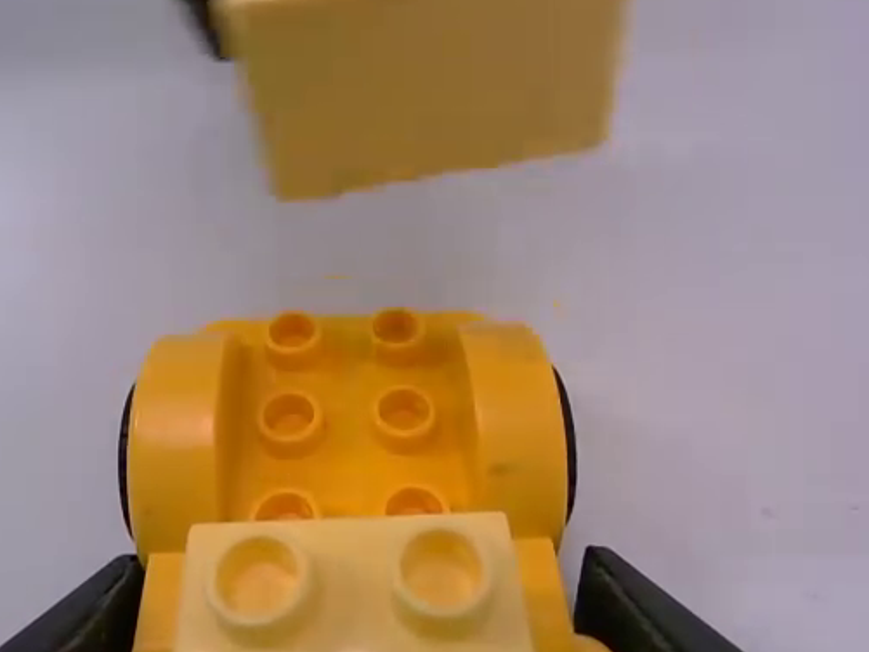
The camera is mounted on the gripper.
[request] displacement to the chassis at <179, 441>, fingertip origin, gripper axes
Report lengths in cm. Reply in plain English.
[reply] Relative to the jaws and in their own frame, the chassis at <179, 441> is 2.3 centimeters to the left, 2.6 centimeters up and 0.1 centimeters back.
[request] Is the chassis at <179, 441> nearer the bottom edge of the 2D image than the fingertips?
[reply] No.
